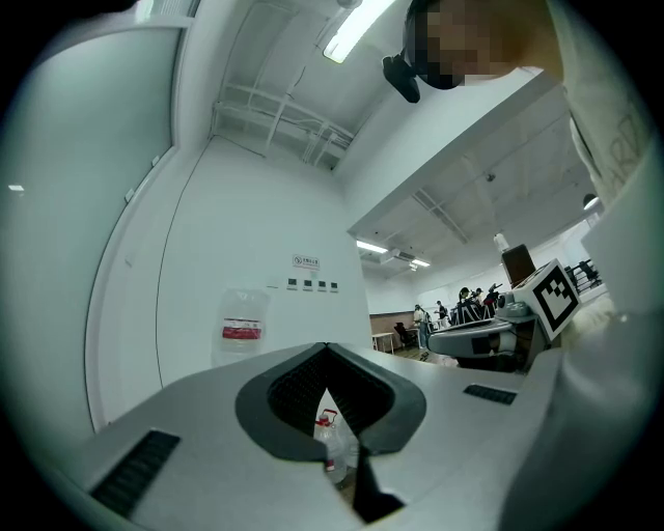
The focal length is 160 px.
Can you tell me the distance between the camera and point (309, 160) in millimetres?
2092

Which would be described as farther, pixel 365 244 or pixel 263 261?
pixel 365 244

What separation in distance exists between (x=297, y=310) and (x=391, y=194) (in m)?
1.37

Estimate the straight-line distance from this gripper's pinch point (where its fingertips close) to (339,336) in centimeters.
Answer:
132.5

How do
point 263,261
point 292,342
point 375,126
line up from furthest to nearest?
point 375,126 > point 263,261 > point 292,342

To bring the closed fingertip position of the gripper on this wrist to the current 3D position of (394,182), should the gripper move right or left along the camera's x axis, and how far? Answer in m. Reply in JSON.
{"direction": "right", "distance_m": 0.603}

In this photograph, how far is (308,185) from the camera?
184.5 cm

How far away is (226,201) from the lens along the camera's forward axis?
116.5 centimetres

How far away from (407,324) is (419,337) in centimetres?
79.7

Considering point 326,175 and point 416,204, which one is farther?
point 416,204

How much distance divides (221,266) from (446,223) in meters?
5.18

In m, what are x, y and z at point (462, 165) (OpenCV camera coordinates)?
(2.652, -2.041, 2.288)

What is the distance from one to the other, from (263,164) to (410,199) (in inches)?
119.94

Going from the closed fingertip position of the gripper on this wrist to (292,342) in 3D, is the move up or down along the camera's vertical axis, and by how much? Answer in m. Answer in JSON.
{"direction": "down", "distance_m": 0.519}

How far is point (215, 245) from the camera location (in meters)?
1.00

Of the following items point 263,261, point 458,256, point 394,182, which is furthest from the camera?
point 458,256

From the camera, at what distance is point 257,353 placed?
0.74 meters

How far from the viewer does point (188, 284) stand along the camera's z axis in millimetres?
812

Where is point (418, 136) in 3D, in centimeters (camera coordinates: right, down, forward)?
(81.1, -120.7, 109.3)

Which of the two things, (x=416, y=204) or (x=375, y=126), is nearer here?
(x=375, y=126)

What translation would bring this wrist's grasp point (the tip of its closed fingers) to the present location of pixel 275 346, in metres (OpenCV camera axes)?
(-0.401, 0.519, 0.884)

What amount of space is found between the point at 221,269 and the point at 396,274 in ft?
20.09

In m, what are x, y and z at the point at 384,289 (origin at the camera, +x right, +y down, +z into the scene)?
(1.977, 0.905, 5.631)

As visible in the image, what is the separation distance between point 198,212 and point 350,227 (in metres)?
1.55

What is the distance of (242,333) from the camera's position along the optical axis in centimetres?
70.5

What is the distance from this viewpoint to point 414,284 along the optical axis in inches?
250.12

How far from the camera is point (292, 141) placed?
6.327 ft
